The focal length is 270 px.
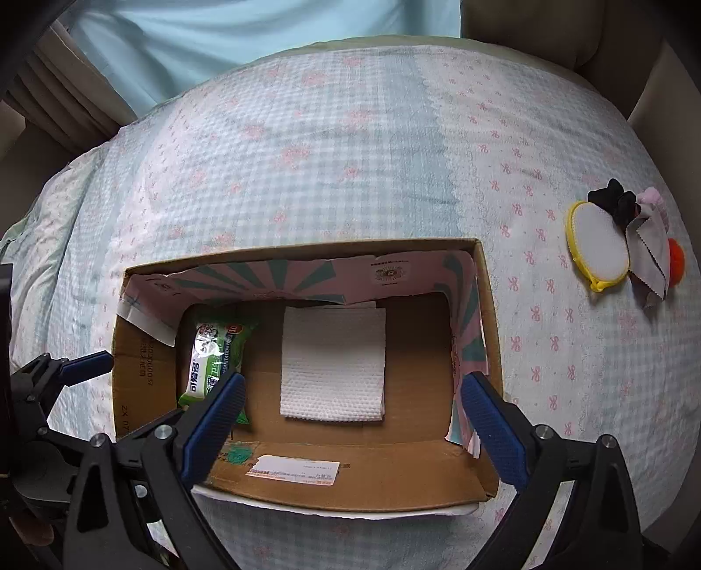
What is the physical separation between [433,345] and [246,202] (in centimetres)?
27.9

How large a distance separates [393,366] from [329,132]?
12.25 inches

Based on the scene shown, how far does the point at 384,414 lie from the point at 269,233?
0.750ft

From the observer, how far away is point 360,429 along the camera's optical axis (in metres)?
0.23

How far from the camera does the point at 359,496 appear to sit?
13.5 centimetres

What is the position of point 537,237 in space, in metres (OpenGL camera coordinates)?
(0.210, 0.071, -0.244)

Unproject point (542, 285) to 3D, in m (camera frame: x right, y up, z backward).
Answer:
(0.202, 0.016, -0.232)

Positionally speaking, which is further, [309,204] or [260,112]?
[260,112]

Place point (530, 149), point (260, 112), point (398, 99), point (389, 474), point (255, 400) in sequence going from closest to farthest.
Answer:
point (389, 474), point (255, 400), point (530, 149), point (398, 99), point (260, 112)

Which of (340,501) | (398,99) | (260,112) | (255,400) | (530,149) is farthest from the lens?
(260,112)

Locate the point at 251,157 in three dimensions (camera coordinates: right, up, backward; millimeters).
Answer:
(-146, 210, -334)

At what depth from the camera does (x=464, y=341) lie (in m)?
0.19

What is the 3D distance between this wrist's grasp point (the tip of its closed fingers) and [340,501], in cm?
8.6

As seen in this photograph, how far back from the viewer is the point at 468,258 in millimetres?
163

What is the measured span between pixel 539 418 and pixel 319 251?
0.843 ft

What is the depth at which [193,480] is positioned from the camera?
6.1cm

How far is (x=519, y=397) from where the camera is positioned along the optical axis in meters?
0.21

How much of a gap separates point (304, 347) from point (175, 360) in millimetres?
161

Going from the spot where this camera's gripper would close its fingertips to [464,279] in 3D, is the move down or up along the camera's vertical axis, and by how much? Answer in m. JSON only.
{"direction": "up", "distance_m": 0.051}

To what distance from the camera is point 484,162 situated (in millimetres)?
274

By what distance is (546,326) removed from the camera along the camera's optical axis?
0.728ft

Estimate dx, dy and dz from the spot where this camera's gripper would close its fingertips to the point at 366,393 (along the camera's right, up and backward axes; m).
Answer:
(0.012, -0.043, -0.092)

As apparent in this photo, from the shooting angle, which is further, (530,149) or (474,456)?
(530,149)

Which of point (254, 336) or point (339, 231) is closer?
point (254, 336)

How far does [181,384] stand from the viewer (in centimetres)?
25.9

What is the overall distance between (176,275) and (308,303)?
0.13 meters

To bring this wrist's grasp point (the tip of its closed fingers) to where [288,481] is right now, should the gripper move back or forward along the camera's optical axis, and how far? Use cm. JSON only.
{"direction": "forward", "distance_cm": 2.3}
